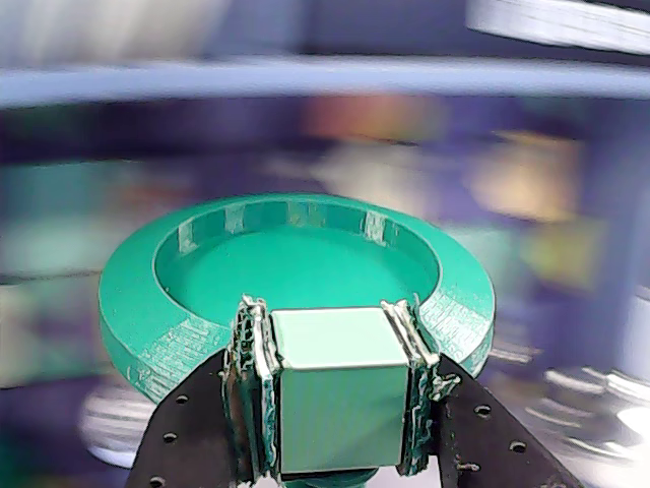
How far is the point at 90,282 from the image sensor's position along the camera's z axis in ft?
1.03
